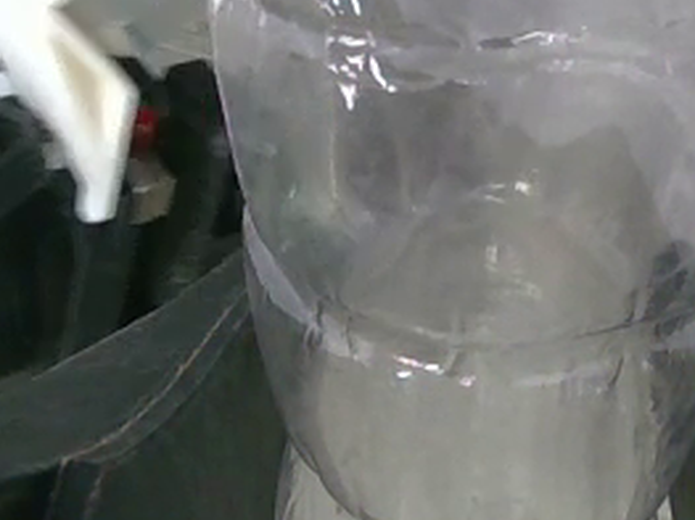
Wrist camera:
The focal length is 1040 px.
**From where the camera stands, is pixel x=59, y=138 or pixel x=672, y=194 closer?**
Pixel x=672, y=194.

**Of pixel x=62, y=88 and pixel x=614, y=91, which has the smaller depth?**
Pixel x=614, y=91.

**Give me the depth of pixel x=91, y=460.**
Around 77mm.

